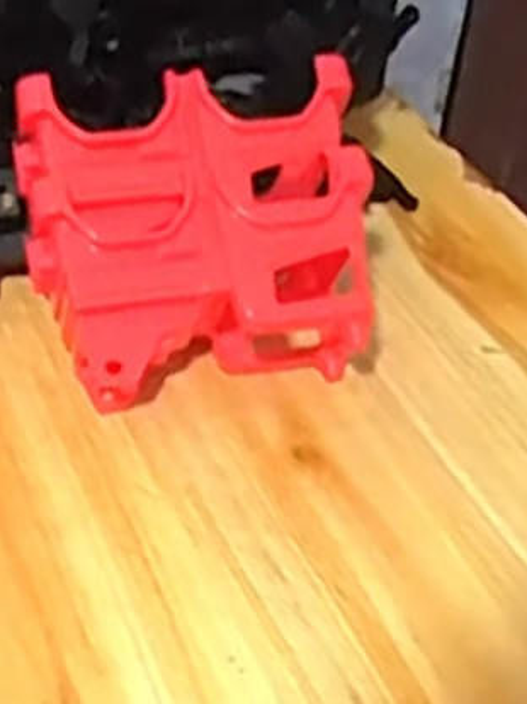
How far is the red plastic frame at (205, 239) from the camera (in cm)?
58.5
